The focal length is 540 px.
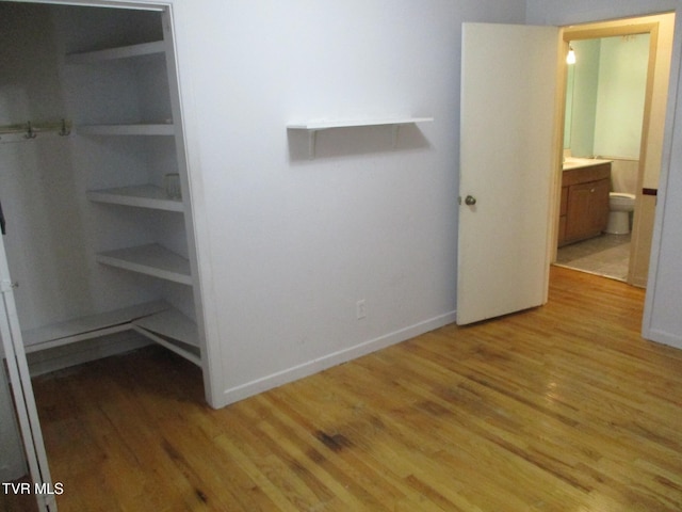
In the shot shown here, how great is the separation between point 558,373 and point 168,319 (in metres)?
2.40

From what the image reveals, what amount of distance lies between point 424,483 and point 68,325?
2.36 metres

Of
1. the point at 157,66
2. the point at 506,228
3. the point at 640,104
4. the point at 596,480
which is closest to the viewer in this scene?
the point at 596,480

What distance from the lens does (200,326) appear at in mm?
2852

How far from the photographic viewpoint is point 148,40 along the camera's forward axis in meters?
3.39

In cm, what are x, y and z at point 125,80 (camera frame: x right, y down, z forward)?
(-137, -111, 346)

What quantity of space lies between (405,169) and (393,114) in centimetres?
35

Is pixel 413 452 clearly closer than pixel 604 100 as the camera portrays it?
Yes

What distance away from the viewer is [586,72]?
20.7ft

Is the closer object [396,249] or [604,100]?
[396,249]

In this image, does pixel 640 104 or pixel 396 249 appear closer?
pixel 396 249

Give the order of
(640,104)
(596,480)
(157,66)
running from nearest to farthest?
(596,480) → (157,66) → (640,104)

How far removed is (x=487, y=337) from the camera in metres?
3.71

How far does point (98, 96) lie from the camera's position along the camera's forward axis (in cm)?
338

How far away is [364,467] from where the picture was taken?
2.41 meters

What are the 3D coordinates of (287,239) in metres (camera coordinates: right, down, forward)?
(-0.30, -0.09, 3.02)

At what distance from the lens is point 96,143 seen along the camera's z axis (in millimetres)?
3410

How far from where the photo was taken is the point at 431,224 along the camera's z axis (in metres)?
3.68

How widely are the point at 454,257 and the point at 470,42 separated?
143 cm

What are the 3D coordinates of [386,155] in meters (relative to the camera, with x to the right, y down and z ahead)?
(0.28, -0.62, 3.34)

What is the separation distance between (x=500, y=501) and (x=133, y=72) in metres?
3.19

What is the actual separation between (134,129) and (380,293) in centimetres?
175

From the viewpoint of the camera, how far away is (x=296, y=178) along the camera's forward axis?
2.98 metres
